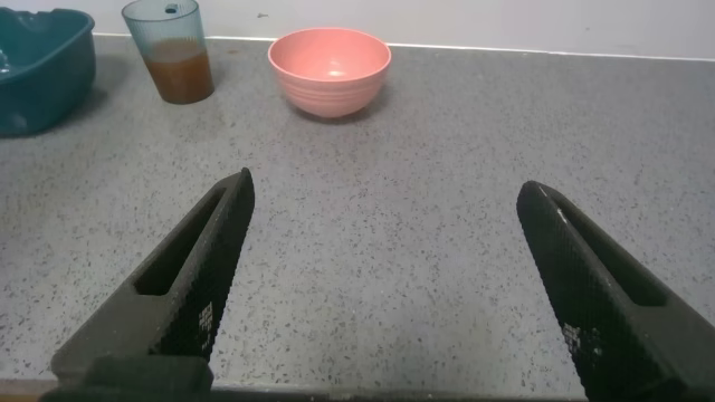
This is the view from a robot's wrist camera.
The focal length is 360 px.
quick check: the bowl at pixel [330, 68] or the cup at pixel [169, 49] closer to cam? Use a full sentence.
Weighing the bowl at pixel [330, 68] against the cup at pixel [169, 49] for camera distance, the nearer is the cup.

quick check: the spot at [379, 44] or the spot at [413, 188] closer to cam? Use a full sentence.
Weighing the spot at [379, 44] against the spot at [413, 188] for camera distance, the nearer is the spot at [413, 188].

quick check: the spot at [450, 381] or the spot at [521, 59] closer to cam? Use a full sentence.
Weighing the spot at [450, 381] against the spot at [521, 59] for camera distance, the nearer is the spot at [450, 381].

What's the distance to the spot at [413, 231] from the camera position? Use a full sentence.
From the viewpoint of this photo, the spot at [413, 231] is 34.0cm away.

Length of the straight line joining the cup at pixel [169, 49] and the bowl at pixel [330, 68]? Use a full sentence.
The cup at pixel [169, 49] and the bowl at pixel [330, 68] are 20.1cm apart.

